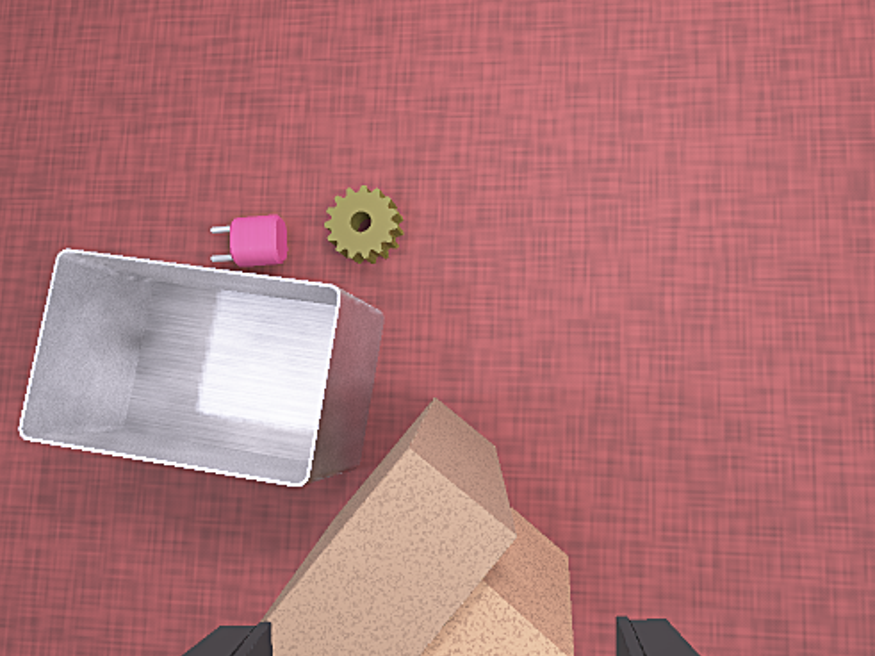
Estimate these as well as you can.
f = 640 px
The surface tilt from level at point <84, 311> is 90°.
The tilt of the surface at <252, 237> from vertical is 89°.
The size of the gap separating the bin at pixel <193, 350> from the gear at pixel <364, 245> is 2.8 cm.
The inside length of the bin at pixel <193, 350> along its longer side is 15.8 cm.
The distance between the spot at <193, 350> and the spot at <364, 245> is 13.5 cm.
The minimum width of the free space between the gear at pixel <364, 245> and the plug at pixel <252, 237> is 3.1 cm.
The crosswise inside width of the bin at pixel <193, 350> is 10.1 cm.
